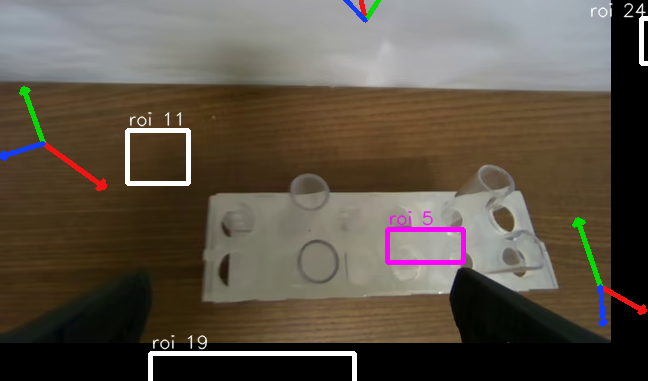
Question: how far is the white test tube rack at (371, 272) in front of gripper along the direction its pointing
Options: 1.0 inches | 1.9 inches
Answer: 1.9 inches

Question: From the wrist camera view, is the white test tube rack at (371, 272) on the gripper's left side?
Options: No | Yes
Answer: No

